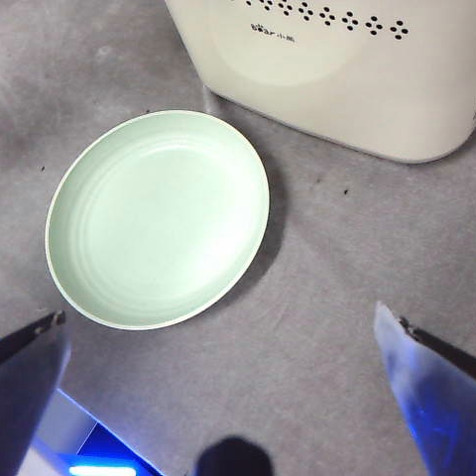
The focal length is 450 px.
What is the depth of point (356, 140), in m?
0.348
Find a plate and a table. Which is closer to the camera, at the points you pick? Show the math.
Plate: at (157, 218), depth ~ 39.0 cm
Table: at (347, 267), depth ~ 34.2 cm
Depths: 34.2 < 39.0
Closer: table
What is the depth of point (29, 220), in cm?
43.6
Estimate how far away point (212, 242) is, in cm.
36.9
